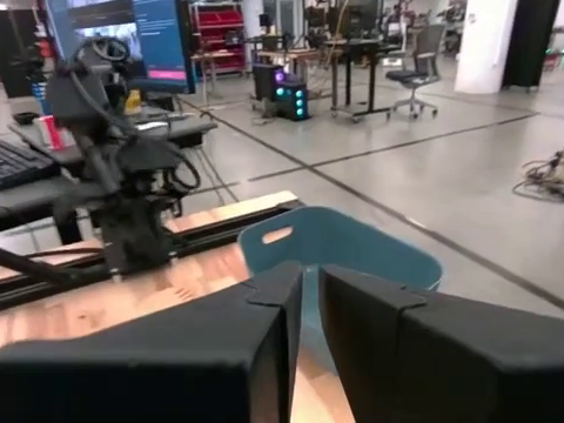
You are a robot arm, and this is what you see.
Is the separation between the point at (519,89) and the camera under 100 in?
no
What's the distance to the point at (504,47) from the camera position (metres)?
That's 5.391 m.
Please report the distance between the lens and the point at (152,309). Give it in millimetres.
About 621 mm from the camera.
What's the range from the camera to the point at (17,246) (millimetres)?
851 mm.
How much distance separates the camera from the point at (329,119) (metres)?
Roughly 5.188 m from the viewpoint.
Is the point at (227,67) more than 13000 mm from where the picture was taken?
no
